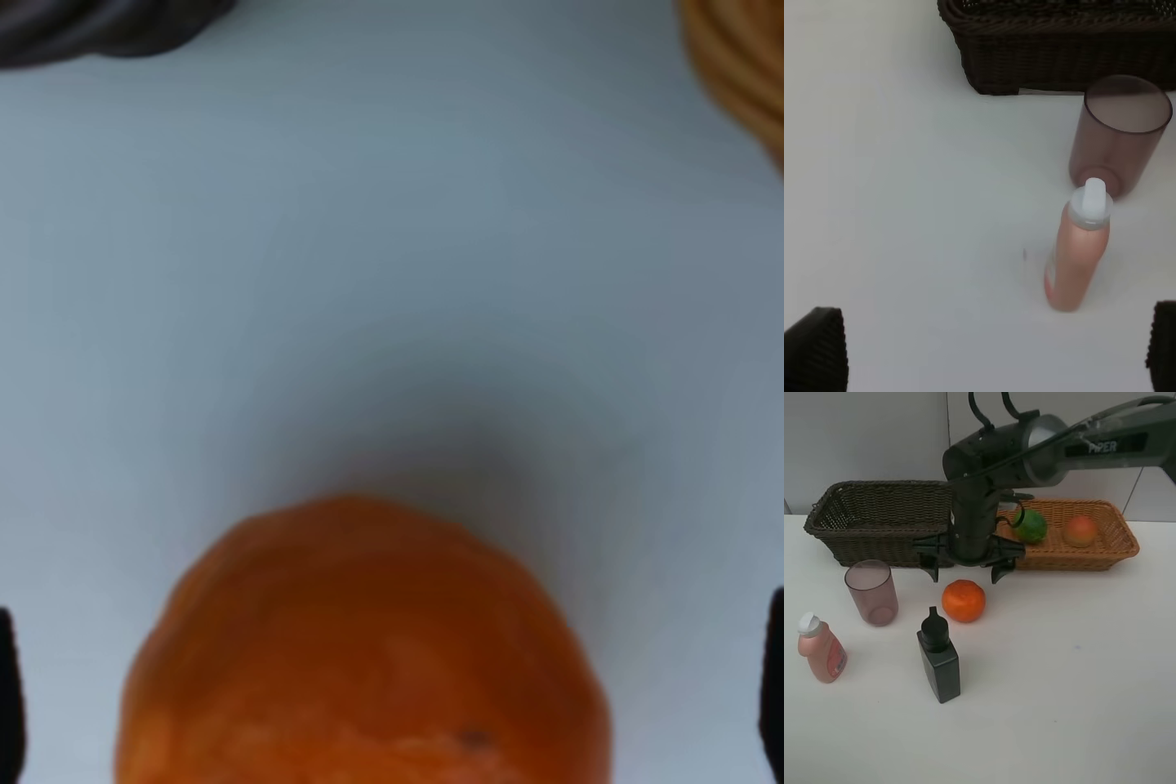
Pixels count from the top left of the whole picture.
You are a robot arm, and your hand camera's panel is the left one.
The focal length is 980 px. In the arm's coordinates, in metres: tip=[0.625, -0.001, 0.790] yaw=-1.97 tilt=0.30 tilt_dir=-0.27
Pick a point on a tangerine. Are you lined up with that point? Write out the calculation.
Tangerine: pixel (365, 652)
Going straight down, the gripper lands at: (394, 626)
Error right in the image ≈ -0.004 m
Error up in the image ≈ -0.004 m
Image right, in the arm's axes = (cos(yaw), sin(yaw)) = (cos(-1.97), sin(-1.97)) = (-0.389, -0.921)
Image up, in the arm's axes = (-sin(yaw), cos(yaw)) = (0.921, -0.389)
Move = error right × image right + error up × image up = -0.004 × (-0.389, -0.921) + (-0.004) × (0.921, -0.389) = (-0.002, 0.005) m
Target = tip + move = (0.625, -0.001) + (-0.002, 0.005) = (0.623, 0.004) m
Length of the move = √((-0.002)² + 0.005²) = 0.005 m
Lined up (within 0.02 m)? 0.005 < 0.02, so yes
